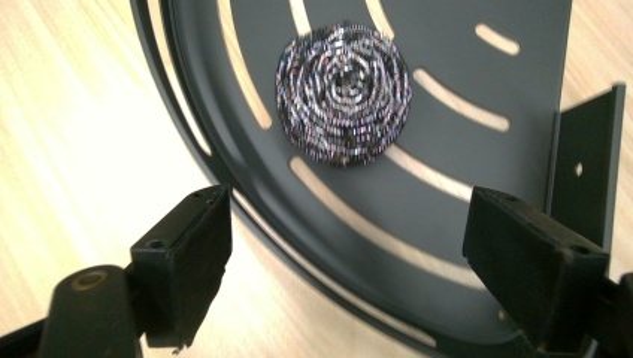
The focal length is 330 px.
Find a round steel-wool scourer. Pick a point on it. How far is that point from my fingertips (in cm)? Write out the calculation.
Where the fingertips would meet: pixel (341, 197), depth ≈ 11.2 cm
Round steel-wool scourer: pixel (341, 79), depth ≈ 13.5 cm
Ahead = object depth - fingertip depth = 13.5 - 11.2 = 2.3 cm
Right of the fingertips ≈ 0.2 cm
Down from the fingertips ≈ -4.8 cm
Straight-line distance = √(ahead² + right² + down²) = √(2.3² + 0.2² + (-4.8)²) = 5.3 cm
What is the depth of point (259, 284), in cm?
16.9
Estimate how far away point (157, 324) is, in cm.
6.0
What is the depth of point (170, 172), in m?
0.176
